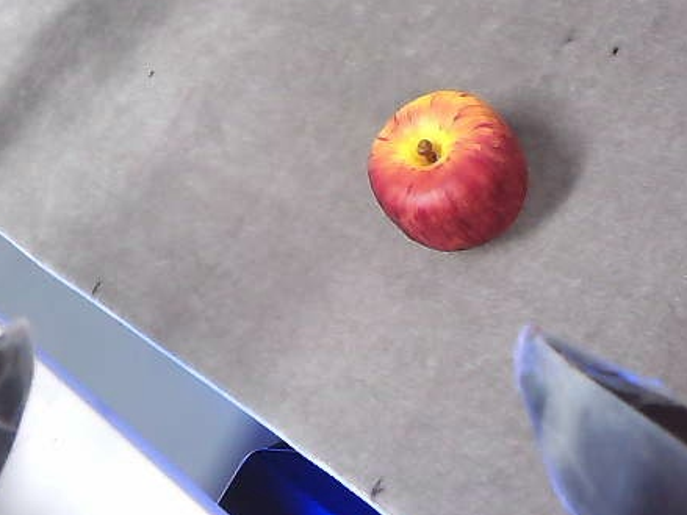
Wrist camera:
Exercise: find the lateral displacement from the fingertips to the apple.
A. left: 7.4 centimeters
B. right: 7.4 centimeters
B. right: 7.4 centimeters
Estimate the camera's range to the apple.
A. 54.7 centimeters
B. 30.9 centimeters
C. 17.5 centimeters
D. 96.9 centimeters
B. 30.9 centimeters
